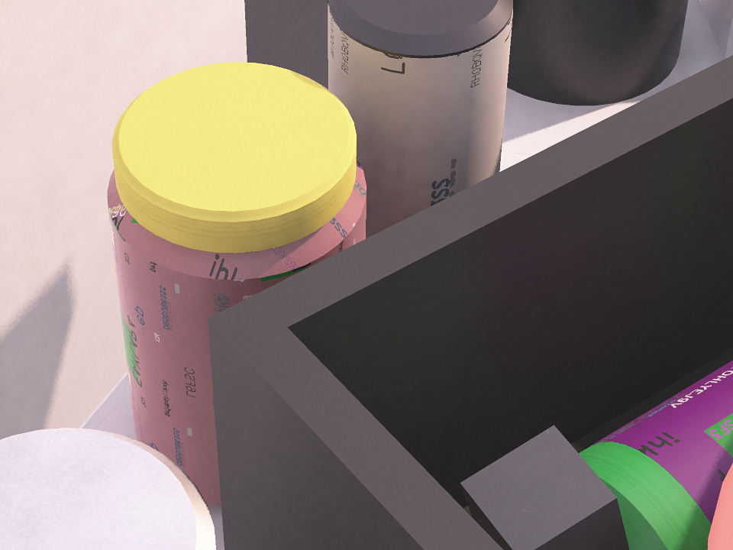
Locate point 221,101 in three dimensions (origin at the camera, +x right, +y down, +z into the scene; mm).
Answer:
(-40, -47, 500)

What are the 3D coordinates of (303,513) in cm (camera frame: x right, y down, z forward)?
(-1.5, 5.8, 44.7)

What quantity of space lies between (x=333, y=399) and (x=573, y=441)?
16.2 cm

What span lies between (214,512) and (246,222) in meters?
0.121

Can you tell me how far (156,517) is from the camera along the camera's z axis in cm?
41.4

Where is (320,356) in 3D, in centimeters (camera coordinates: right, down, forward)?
(-1.2, 2.0, 45.8)

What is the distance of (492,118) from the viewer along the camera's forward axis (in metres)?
0.534

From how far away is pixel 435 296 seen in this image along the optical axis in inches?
18.68

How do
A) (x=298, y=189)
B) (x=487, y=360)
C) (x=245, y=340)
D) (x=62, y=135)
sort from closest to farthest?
(x=245, y=340) < (x=298, y=189) < (x=487, y=360) < (x=62, y=135)

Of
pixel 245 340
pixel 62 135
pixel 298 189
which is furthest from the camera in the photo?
pixel 62 135

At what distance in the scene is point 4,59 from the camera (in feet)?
2.955

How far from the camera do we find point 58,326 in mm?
1046

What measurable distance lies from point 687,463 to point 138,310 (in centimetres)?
15.5

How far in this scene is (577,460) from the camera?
0.454 metres

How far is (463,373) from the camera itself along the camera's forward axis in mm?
505

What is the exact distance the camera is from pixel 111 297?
109.5cm

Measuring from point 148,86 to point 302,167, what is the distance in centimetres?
58.0

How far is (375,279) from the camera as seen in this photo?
1.492 ft

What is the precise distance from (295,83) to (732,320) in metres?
0.174

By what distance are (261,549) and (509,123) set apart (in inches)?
9.96

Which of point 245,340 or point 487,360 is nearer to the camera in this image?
point 245,340

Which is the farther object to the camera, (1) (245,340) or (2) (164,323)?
(2) (164,323)
